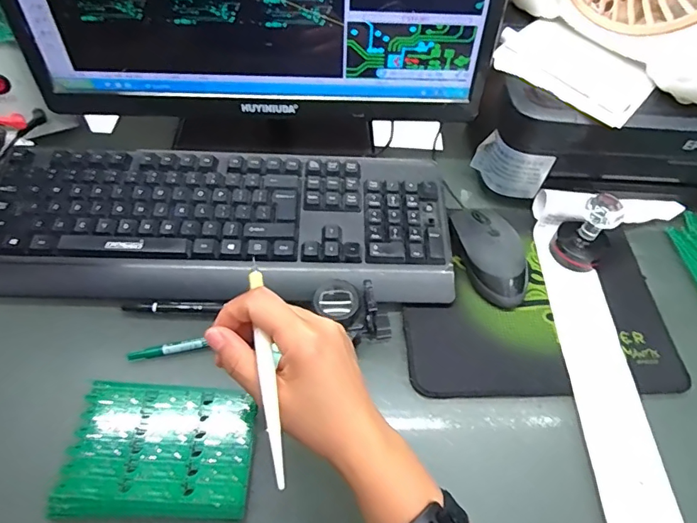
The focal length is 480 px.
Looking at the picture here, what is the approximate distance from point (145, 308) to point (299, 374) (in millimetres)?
212

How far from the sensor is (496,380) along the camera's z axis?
1.343 feet

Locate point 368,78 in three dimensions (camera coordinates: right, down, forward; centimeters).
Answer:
(2.1, -18.4, 47.8)

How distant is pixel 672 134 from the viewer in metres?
0.454

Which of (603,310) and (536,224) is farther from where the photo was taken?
(536,224)

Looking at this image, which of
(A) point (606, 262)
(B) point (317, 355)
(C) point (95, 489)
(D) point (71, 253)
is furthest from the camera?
(A) point (606, 262)

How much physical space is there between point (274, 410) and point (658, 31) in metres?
0.465

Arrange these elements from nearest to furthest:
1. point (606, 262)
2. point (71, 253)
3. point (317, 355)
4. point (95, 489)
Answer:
point (317, 355) < point (95, 489) < point (71, 253) < point (606, 262)

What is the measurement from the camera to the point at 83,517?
33.3cm

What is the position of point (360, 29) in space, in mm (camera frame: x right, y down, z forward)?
(12, -217, 445)

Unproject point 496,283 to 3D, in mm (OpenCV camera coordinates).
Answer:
(140, 21, 443)

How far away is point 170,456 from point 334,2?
399 millimetres

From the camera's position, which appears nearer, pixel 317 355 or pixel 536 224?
pixel 317 355

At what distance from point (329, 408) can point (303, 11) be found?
347 millimetres

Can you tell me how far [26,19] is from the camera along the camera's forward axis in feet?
1.465

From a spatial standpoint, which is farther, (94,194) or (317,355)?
(94,194)

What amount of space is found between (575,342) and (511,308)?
0.214ft

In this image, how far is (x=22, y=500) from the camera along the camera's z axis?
33.8cm

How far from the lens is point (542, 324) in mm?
446

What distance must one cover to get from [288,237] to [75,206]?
204 mm

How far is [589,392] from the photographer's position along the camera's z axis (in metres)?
0.405

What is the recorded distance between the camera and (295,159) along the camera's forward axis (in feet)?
1.635

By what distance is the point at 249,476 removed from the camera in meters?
0.352
